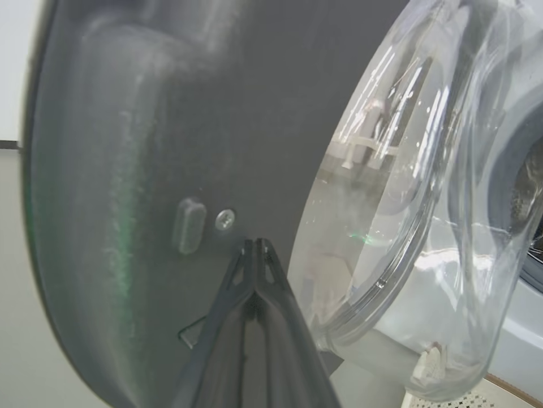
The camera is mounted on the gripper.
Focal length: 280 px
1. depth from camera for the spot at pixel (525, 293)
(Unit: millimetres) Tell me briefly.
About 419 millimetres from the camera.
2. depth from camera for the spot at pixel (536, 343)
(Unit: millimetres) Tell me briefly.
About 417 millimetres from the camera.
3. depth from camera for the spot at pixel (529, 347)
(Unit: millimetres) Tell me briefly.
About 422 millimetres from the camera.
4. depth from camera for the spot at pixel (481, 391)
(Unit: millimetres) Tell me briefly.
About 461 millimetres from the camera.
5. Measure the spot at pixel (536, 343) to the spot at pixel (525, 293), straight line. (Unit: millimetres) Answer in a sentence.
I get 76 millimetres.
6. need distance the spot at pixel (481, 391) to the spot at pixel (529, 347)
(Unit: millimetres) Tell me briefly.
Somewhere around 108 millimetres.
